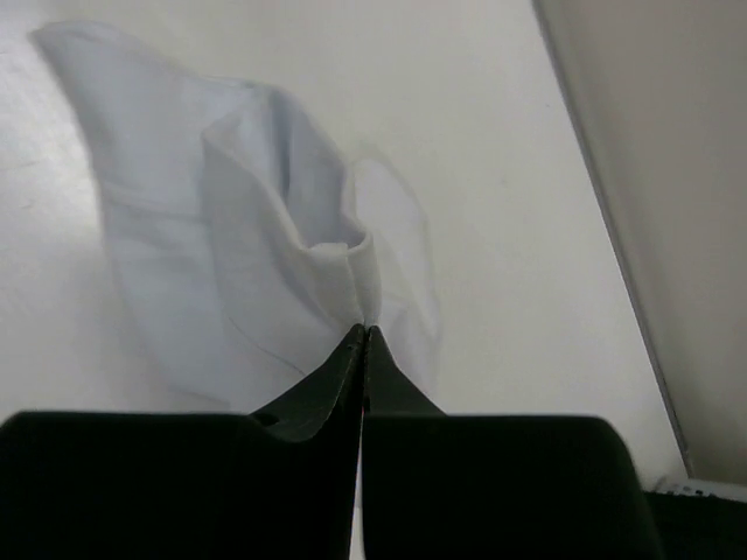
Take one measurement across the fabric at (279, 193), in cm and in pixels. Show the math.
Real span ≈ 18.0 cm
Edge pixels: (110, 252), (376, 161)
Apparent span = sqrt((376 - 110)^2 + (252 - 161)^2) = 281 px
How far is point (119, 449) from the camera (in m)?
0.032
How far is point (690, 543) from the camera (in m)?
0.406
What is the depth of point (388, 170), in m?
0.337
